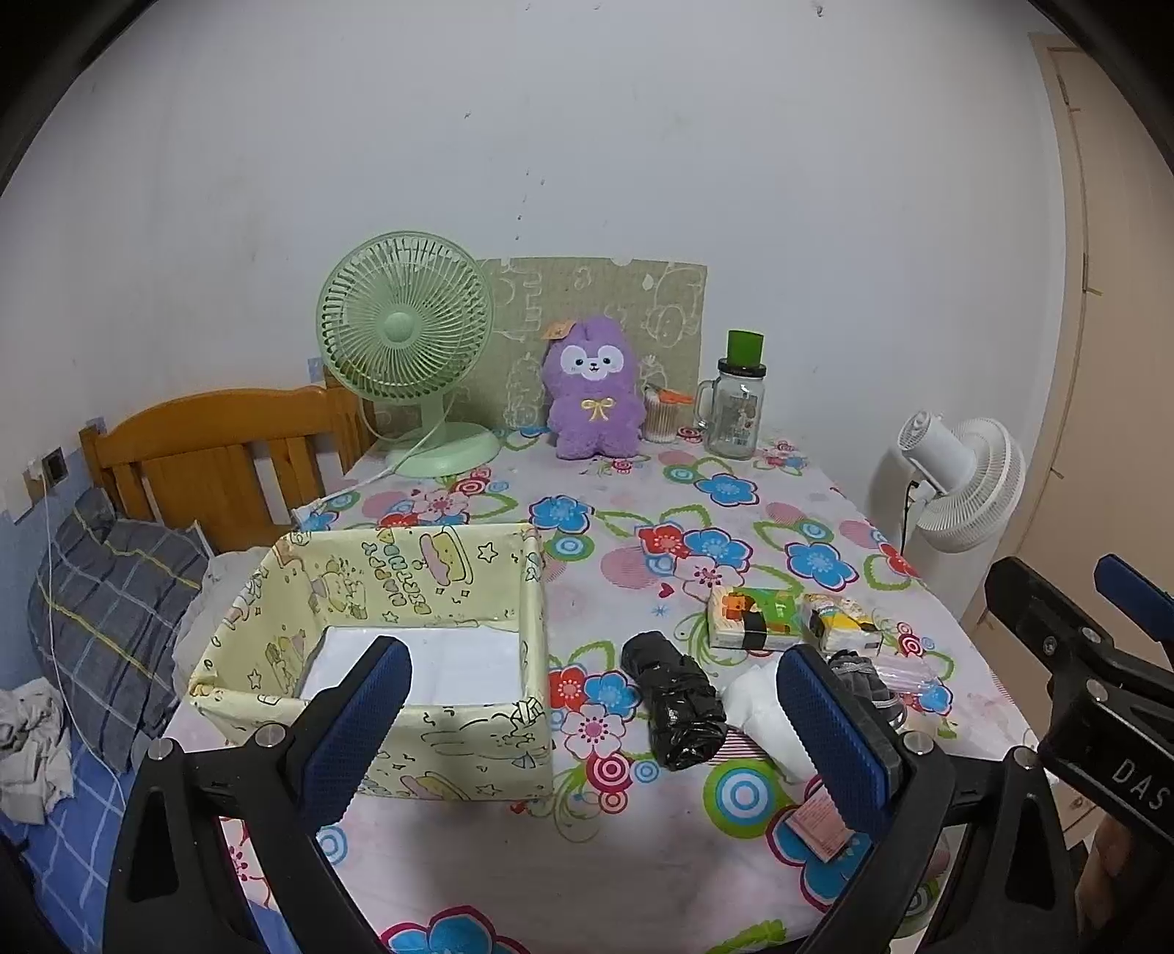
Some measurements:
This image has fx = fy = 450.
Judging by the image, how wide do you think the purple plush is?
=> 122 millimetres.
What's the depth of the green fan in this frame?
=> 437 millimetres.
